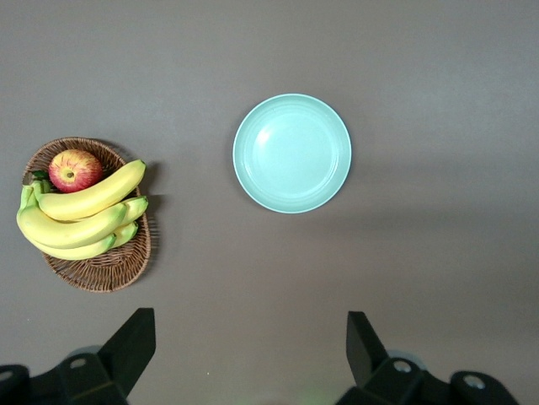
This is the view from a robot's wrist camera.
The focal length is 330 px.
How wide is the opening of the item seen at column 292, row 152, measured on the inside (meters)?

0.186 metres

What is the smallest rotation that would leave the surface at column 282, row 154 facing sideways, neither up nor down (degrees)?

89 degrees

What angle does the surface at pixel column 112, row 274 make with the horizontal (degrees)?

29 degrees

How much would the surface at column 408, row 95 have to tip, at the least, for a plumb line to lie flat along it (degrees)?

90 degrees

